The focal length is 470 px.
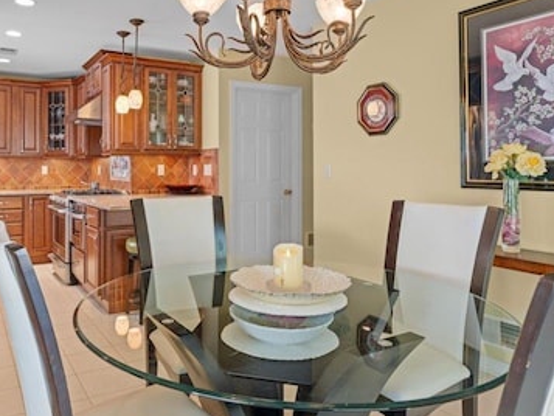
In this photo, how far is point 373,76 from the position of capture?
355 centimetres

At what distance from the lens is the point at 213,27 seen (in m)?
4.01

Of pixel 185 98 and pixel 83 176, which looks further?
pixel 83 176

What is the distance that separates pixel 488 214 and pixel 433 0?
176 centimetres

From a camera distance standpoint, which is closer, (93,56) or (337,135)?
(337,135)

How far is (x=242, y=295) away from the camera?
4.84 ft

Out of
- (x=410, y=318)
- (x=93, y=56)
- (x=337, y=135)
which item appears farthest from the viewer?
(x=93, y=56)

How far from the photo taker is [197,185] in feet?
16.9

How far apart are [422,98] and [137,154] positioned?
2853mm

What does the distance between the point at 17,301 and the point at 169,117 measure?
13.5 feet

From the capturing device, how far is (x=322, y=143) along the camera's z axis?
403 cm

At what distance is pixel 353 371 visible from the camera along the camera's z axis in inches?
48.0

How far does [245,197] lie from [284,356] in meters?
3.78

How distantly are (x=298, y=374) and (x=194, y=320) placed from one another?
476 millimetres

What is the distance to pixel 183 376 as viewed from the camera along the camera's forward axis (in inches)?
56.6

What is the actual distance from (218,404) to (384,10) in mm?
3001

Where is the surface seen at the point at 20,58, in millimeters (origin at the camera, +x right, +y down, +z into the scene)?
(-2789, -1629, 4740)

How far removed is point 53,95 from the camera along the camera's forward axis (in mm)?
5578

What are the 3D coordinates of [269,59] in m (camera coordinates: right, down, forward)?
(-0.03, -0.57, 1.80)

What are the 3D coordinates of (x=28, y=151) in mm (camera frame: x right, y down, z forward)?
(-3061, -693, 5452)

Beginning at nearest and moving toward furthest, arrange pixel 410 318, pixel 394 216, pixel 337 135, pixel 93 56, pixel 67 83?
pixel 410 318 < pixel 394 216 < pixel 337 135 < pixel 93 56 < pixel 67 83

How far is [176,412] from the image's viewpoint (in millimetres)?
1351

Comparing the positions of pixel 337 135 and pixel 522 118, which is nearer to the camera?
pixel 522 118
